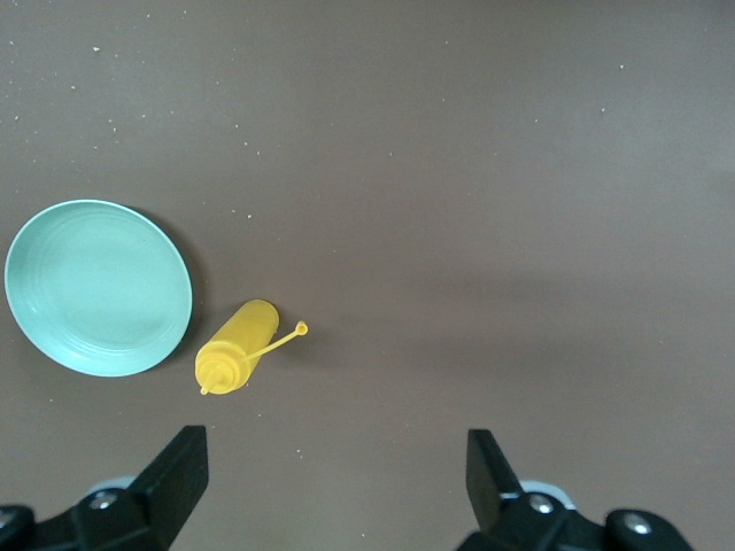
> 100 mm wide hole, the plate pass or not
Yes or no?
No.
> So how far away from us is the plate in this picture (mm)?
497 mm.
